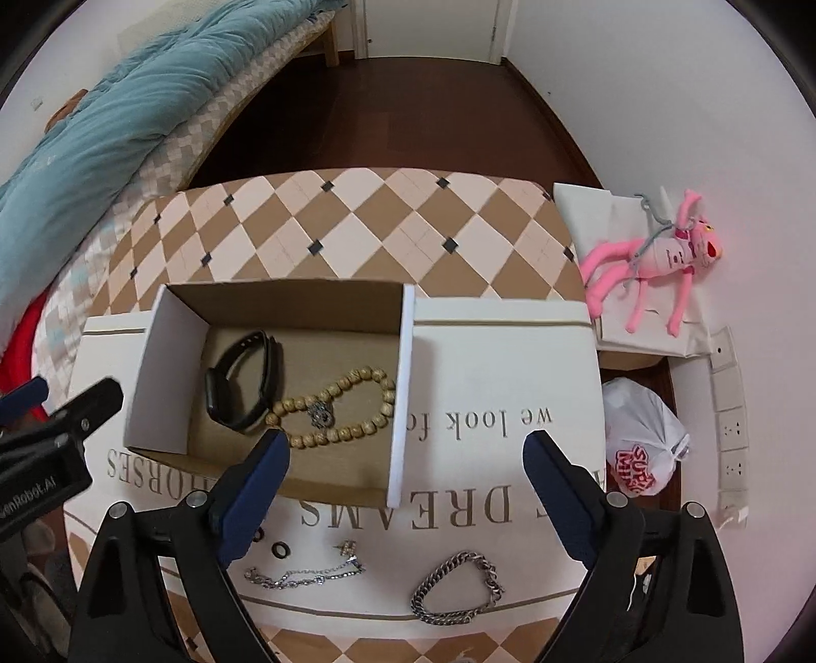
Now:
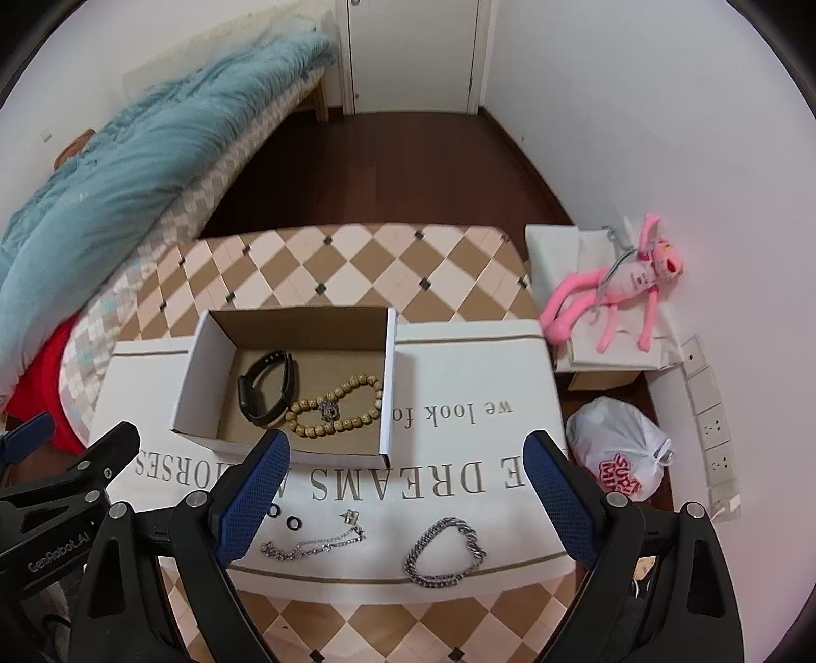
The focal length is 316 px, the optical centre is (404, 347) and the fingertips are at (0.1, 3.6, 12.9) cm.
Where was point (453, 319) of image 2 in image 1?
[485, 294]
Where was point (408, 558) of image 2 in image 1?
[415, 594]
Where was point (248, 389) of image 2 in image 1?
[218, 386]
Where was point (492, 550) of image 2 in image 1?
[512, 587]
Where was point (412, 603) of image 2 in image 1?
[416, 638]
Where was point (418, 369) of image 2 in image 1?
[439, 361]
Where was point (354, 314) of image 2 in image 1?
[357, 289]
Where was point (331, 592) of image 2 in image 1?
[325, 624]
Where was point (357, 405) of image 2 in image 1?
[358, 408]
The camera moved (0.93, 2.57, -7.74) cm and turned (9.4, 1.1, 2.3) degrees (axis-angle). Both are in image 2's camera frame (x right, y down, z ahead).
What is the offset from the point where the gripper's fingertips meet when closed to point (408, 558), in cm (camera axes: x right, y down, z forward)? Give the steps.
In image 1: (415, 594)
Lens distortion: too large to triangulate
Estimated depth: about 21.9 cm
Right of the camera: about 0.3 cm
Down from the camera: about 17.5 cm
Offset = (right, down, depth) - fingertips = (0.3, 17.5, 21.9) - (0.1, 3.6, 12.9) = (0.2, 13.9, 9.0) cm
Between the fingers? no
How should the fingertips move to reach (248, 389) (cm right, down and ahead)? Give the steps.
In image 1: (218, 386)
Lens distortion: large, but it mostly cancels out here
Corrected for the turn = (218, 386) rotated by (-9.4, -1.1, -2.3) degrees = (205, 449)
Shift in y = 449 - 389 = 60 px
Pixels from centre = 449 - 347 = 102 px
Depth = (focal length * move down - pixels from centre * move ahead) / shift = (316 * 2.57 - 102 * (-7.74)) / 60 = (812.12 - (-789.48)) / 60 = 1601.6 / 60 = 26.7 cm
Right of the camera: about -14.7 cm
Down from the camera: about 4.0 cm
Offset = (right, down, depth) - fingertips = (-14.7, 4.0, 26.7) - (0.1, 3.6, 12.9) = (-14.8, 0.4, 13.8) cm
Between the fingers? no
